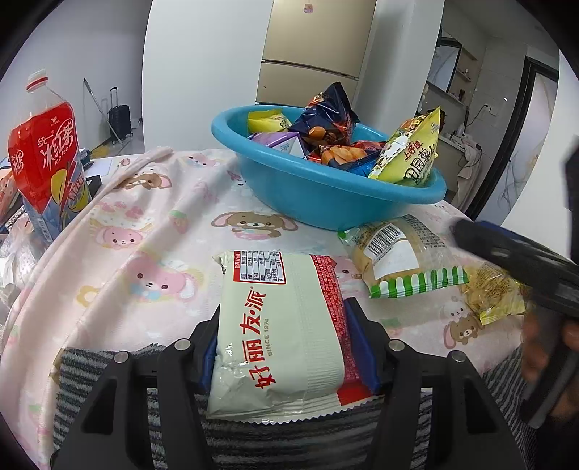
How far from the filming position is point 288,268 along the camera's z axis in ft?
0.371

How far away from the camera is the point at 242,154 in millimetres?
183

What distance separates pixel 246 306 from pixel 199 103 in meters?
1.734

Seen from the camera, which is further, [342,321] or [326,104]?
[326,104]

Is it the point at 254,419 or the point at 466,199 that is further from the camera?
the point at 466,199

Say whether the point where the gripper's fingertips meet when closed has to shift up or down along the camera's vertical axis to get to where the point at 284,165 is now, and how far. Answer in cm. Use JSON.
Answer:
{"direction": "up", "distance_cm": 9.6}

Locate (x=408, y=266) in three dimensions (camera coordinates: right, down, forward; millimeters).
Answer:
(96, 18, 161)

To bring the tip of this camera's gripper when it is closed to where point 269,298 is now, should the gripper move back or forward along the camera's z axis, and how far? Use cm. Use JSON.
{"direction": "back", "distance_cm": 3.4}

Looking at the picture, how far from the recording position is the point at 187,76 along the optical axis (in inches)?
44.45

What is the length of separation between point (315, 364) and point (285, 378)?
0.044 ft

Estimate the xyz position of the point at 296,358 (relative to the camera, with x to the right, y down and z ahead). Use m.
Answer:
(0.003, 0.045, 0.079)

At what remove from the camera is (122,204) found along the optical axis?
202 mm

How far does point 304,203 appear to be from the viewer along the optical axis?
0.225 metres

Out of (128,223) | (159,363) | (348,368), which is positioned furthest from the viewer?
(128,223)

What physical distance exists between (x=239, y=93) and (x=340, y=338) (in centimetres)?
169.5

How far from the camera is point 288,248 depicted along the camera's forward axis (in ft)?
0.772

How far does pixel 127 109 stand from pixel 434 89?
138.27 inches

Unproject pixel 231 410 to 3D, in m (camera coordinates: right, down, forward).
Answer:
(-0.022, 0.062, 0.064)

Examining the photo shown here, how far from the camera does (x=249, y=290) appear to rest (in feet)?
0.318

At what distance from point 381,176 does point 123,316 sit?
11.32 inches

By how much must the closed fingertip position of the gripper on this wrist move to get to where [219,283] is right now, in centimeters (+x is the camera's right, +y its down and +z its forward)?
(-6.1, 0.0, 5.6)

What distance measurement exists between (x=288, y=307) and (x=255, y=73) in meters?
1.671

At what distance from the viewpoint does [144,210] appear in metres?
0.224

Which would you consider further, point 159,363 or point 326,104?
point 326,104

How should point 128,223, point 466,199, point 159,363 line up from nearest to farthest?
point 159,363 → point 128,223 → point 466,199

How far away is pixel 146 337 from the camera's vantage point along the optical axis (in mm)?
134

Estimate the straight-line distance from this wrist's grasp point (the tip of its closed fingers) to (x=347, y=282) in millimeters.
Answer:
101
